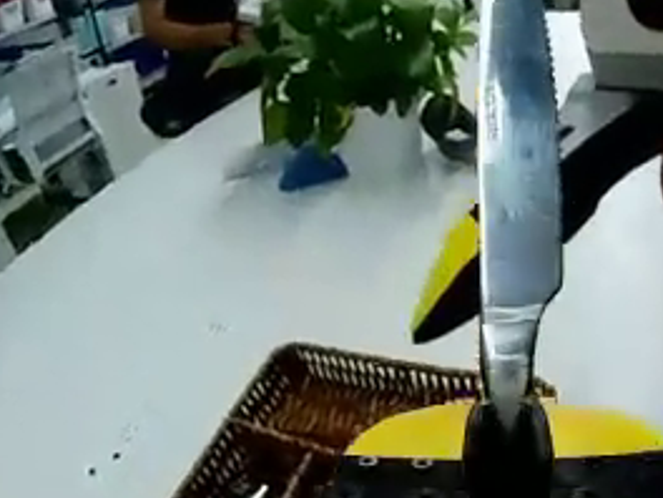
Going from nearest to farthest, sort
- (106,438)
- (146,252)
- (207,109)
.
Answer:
(106,438) < (146,252) < (207,109)

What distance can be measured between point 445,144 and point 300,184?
9.67 inches

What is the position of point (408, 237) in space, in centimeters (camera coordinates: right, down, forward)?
(9.7, -1.4, 66.7)

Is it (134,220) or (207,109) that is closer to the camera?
(134,220)

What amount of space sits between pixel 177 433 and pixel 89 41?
394.4cm

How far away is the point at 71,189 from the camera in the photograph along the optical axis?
112.79 inches

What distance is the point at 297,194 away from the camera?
2.781 feet

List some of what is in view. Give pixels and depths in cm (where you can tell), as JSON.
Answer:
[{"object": "serrated steel knife", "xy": [516, 139]}, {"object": "tray", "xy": [222, 479], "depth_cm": 40.9}, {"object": "long white table", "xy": [109, 315], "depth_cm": 68.7}, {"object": "potted plant", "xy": [347, 51], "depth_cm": 64.3}]

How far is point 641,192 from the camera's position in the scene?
60.6 cm

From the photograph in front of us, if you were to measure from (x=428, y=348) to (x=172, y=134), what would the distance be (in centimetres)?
139.6

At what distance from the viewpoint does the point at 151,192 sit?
1.023 meters

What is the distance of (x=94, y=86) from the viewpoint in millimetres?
2642

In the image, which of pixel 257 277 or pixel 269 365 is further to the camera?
pixel 257 277

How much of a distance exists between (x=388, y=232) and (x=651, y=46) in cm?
54.1

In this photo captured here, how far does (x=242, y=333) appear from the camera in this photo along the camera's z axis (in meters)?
0.591

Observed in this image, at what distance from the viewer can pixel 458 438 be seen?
9.4 centimetres

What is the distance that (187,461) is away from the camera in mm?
455

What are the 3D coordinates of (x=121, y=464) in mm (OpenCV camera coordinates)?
(-218, 210, 465)
